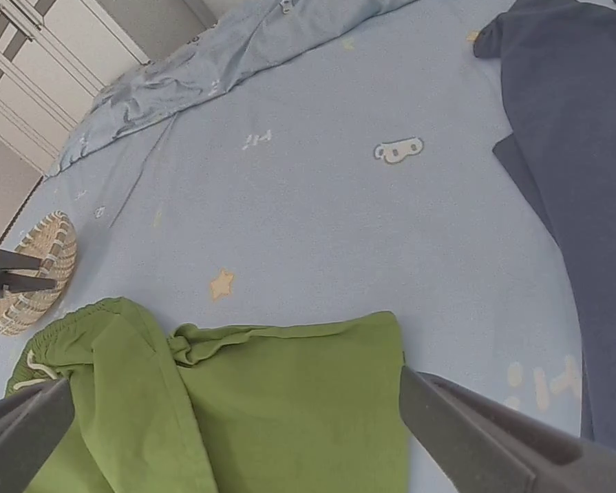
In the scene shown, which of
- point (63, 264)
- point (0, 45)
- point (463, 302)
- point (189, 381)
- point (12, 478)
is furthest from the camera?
point (0, 45)

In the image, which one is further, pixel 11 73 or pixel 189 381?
pixel 11 73

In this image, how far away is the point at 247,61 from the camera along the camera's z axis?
0.65 metres

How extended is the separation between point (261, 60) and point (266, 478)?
66.7cm

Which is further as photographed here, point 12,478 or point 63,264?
point 63,264

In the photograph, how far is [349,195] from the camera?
0.37 meters

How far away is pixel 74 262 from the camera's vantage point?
549 mm

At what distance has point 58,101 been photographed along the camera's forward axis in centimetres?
147.5

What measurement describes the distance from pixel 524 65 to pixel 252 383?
39.1 centimetres

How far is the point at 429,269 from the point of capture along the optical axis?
0.28 metres

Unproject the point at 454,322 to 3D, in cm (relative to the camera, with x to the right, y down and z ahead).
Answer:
(10.5, 5.4, 25.2)

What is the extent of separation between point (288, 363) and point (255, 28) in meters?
0.68

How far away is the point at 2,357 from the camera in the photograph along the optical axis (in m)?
0.54

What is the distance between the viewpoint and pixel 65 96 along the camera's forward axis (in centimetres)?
144.0

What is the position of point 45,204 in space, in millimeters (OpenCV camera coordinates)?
(-855, -123, 960)

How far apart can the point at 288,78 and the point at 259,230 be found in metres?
0.32

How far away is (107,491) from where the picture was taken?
0.867 feet

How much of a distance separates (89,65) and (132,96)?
0.72 metres

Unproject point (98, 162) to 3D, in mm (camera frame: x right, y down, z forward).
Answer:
(-591, -234, 879)

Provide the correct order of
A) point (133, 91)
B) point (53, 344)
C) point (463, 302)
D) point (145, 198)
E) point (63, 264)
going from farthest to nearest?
point (133, 91), point (145, 198), point (63, 264), point (53, 344), point (463, 302)

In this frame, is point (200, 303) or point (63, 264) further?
point (63, 264)

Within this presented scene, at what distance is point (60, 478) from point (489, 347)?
418mm

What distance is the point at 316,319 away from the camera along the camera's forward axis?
0.31 m
